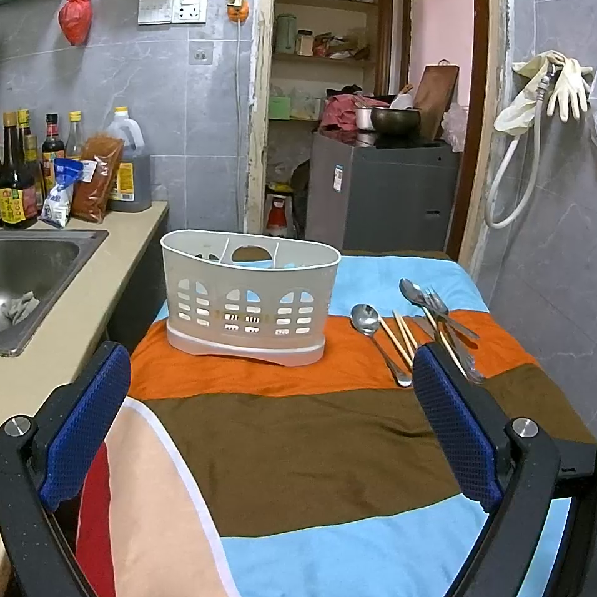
proximity winner the white basket at (266, 310) vs the spoon at (364, 318) ... The white basket
the white basket at (266, 310) breadth ... 17.5 centimeters
